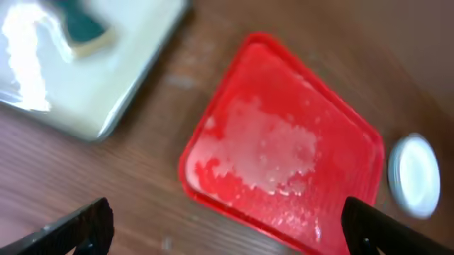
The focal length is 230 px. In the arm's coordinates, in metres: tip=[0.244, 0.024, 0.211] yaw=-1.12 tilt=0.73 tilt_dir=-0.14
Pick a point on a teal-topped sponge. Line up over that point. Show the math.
Teal-topped sponge: at (81, 25)
Going straight down, the gripper lands at: (148, 173)
Offset right in the picture ≈ -0.088 m
Offset up in the picture ≈ 0.176 m
Picture right, in the arm's axes = (cos(yaw), sin(yaw)) = (cos(-1.12), sin(-1.12)) = (0.436, -0.900)
Picture up, in the arm's axes = (-sin(yaw), cos(yaw)) = (0.900, 0.436)
Move = offset right × picture right + offset up × picture up = -0.088 × (0.436, -0.900) + 0.176 × (0.900, 0.436) = (0.120, 0.156) m
Goal = tip + move = (0.244, 0.024) + (0.120, 0.156) = (0.364, 0.180) m
Distance to move = √(0.120² + 0.156²) = 0.197 m
Lined up already (within 0.02 m)? 0.197 ≥ 0.02, so no
